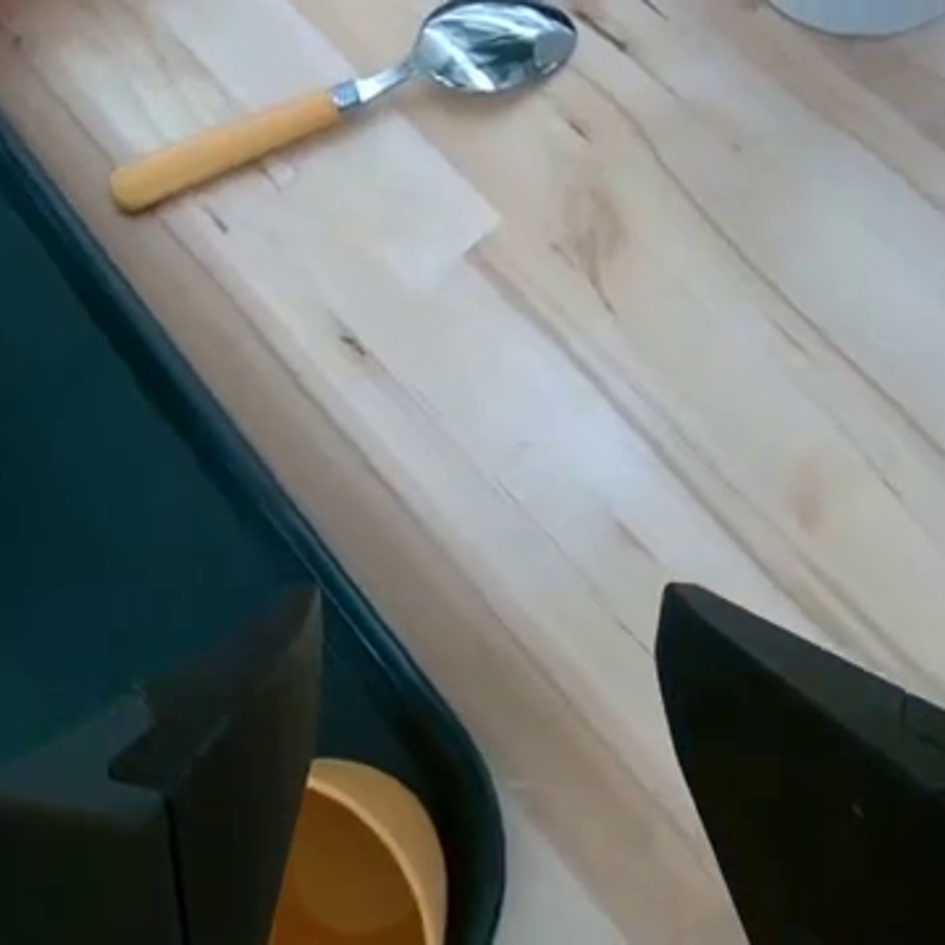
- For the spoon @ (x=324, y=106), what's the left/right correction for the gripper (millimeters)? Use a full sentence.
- Taken left-right from the claw, the spoon @ (x=324, y=106) is located 43 millimeters to the left.
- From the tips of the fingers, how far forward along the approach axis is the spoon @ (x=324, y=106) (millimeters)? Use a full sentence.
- The approach depth from the fingertips to the spoon @ (x=324, y=106) is about 266 millimeters.
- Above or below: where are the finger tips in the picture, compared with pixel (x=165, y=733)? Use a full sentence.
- In the picture, the finger tips are above pixel (x=165, y=733).
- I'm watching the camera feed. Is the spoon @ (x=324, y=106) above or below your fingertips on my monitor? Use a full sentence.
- The spoon @ (x=324, y=106) appears above the fingertips in the picture.
